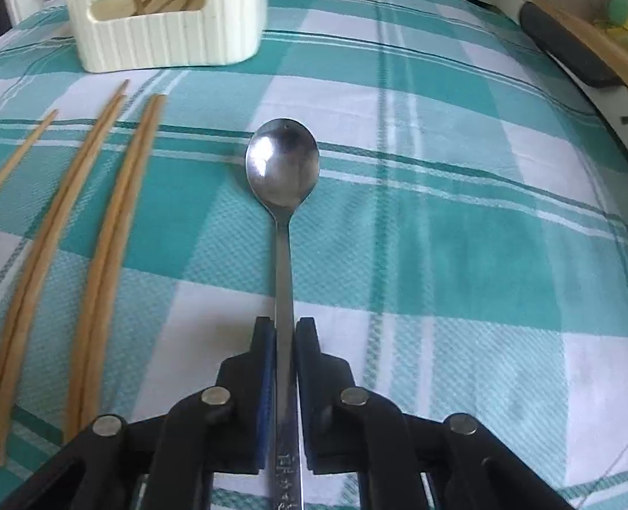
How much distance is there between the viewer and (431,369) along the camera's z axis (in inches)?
5.01

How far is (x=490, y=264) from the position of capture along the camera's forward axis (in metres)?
0.157

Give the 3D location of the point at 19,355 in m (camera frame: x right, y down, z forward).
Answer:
(-0.120, 0.044, 0.103)

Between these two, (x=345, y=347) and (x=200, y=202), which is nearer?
(x=345, y=347)

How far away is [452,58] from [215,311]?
0.326m

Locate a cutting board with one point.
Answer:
(621, 66)

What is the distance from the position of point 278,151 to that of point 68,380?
0.455 feet

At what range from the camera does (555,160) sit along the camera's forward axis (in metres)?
0.217

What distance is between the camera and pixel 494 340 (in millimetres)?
135

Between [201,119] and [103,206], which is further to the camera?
[201,119]

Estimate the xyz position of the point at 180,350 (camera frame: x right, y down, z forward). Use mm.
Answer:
(-49, 36, 121)

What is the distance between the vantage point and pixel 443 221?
169mm

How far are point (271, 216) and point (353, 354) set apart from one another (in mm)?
73

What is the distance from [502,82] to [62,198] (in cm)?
37.2

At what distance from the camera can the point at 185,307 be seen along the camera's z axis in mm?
131

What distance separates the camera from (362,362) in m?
0.127

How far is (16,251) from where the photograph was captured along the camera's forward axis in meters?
0.131

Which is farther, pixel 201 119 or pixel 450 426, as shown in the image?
pixel 201 119

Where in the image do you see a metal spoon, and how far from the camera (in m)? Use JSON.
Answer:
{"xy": [283, 204], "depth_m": 0.161}
